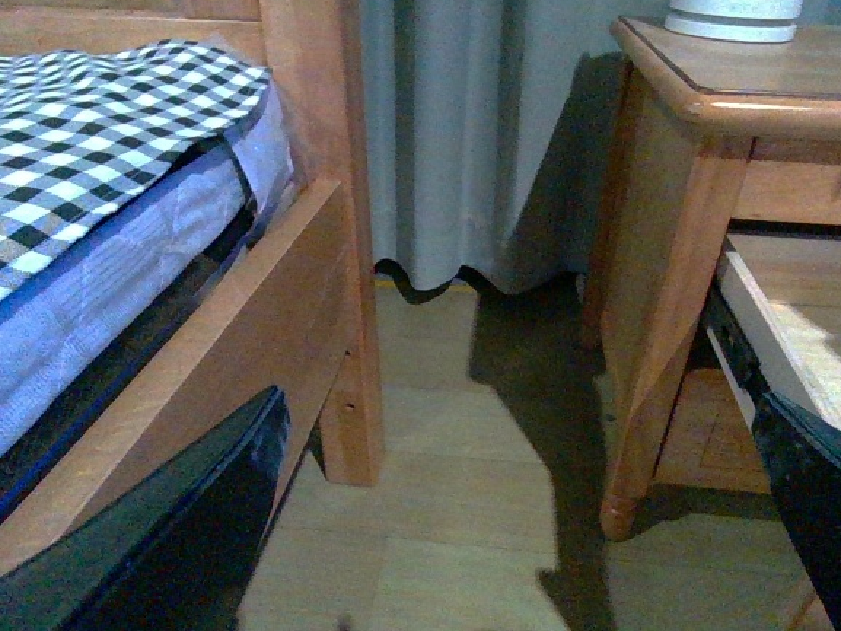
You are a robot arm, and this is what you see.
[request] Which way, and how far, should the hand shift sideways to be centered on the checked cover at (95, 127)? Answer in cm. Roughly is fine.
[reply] 19 centimetres left
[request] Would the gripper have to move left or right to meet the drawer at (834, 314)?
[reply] Right
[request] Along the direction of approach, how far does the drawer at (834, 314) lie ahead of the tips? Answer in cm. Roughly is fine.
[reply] 29 centimetres
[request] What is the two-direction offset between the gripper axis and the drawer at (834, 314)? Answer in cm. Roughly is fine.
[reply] 27 centimetres right, 17 centimetres down
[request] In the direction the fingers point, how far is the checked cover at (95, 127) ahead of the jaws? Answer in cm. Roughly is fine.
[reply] 20 centimetres
